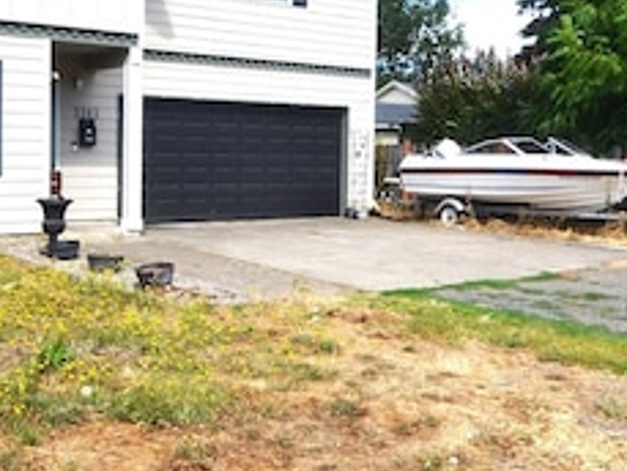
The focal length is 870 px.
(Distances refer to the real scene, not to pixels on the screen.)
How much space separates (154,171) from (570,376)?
30.4 feet

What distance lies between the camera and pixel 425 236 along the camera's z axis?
14.0m

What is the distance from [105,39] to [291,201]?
5170 mm

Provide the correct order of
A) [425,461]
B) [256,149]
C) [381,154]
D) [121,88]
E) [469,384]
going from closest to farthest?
[425,461] → [469,384] → [121,88] → [256,149] → [381,154]

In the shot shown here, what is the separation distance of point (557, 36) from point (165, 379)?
577 inches

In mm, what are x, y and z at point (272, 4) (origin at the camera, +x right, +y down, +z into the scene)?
(-709, -3994, 14561)

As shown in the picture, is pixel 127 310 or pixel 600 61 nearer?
pixel 127 310

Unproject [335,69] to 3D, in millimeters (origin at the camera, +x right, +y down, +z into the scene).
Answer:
(391, -3046, 15608)

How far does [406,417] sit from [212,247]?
733 centimetres

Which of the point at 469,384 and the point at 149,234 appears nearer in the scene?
the point at 469,384

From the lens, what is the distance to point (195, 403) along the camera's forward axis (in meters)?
4.57

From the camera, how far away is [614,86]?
16886 mm

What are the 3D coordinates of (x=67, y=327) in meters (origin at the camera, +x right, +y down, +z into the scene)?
(-1.75, 0.64, 6.13)

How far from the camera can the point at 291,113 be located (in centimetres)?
1533

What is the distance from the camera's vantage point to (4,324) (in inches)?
241

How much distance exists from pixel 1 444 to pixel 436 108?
1867 cm

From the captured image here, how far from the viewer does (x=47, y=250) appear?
10.5 m

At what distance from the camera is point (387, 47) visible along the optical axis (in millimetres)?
61557

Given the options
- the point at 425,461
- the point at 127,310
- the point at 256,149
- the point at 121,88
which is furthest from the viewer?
the point at 256,149

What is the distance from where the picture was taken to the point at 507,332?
22.9 feet

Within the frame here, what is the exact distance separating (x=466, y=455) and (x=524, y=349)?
2.42m

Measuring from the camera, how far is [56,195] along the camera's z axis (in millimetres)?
11316

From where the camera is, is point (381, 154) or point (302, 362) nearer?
point (302, 362)
